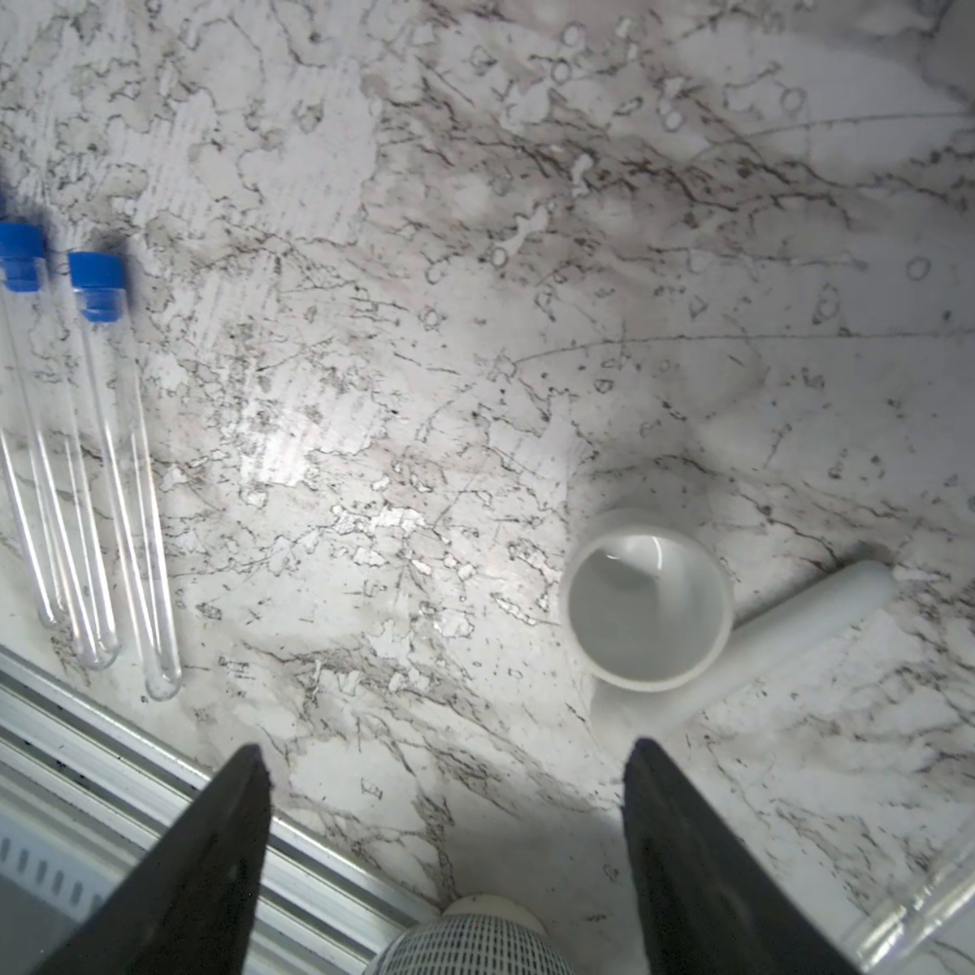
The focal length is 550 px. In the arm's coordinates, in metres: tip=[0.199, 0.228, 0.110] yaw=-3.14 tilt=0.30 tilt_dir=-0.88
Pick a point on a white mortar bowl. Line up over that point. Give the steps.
White mortar bowl: at (647, 620)
Where the gripper would land: (485, 554)
Offset right in the image ~ 0.052 m
Offset up in the image ~ -0.011 m
Image right, in the arm's axes = (cos(yaw), sin(yaw)) = (cos(-3.14), sin(-3.14)) = (-1.000, -0.002)
Image up, in the arm's axes = (-sin(yaw), cos(yaw)) = (0.002, -1.000)
Move = offset right * image right + offset up * image up = 0.052 * (-1.000, -0.002) + (-0.011) * (0.002, -1.000) = (-0.052, 0.011) m
New position = tip + move = (0.199, 0.228) + (-0.052, 0.011) = (0.147, 0.239) m
Distance to move = sqrt((-0.052)**2 + 0.011**2) = 0.053 m
Already lined up (within 0.02 m)? 0.053 >= 0.02, so no
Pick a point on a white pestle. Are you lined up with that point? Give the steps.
White pestle: at (802, 624)
Where the gripper would land: (485, 554)
Offset right in the image ~ 0.096 m
Offset up in the image ~ -0.009 m
Image right, in the arm's axes = (cos(yaw), sin(yaw)) = (cos(-3.14), sin(-3.14)) = (-1.000, -0.002)
Image up, in the arm's axes = (-sin(yaw), cos(yaw)) = (0.002, -1.000)
Move = offset right * image right + offset up * image up = 0.096 * (-1.000, -0.002) + (-0.009) * (0.002, -1.000) = (-0.096, 0.009) m
New position = tip + move = (0.199, 0.228) + (-0.096, 0.009) = (0.103, 0.237) m
Distance to move = sqrt((-0.096)**2 + 0.009**2) = 0.096 m
Lined up (within 0.02 m)? 0.096 >= 0.02, so no
